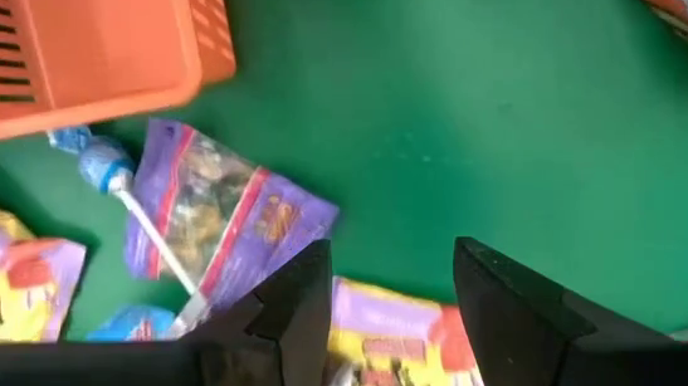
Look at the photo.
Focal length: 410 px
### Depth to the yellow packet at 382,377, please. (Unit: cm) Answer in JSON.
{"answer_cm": 15.7}

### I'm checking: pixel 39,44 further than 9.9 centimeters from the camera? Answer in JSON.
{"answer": true}

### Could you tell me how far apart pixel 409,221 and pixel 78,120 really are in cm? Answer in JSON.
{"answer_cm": 11.8}

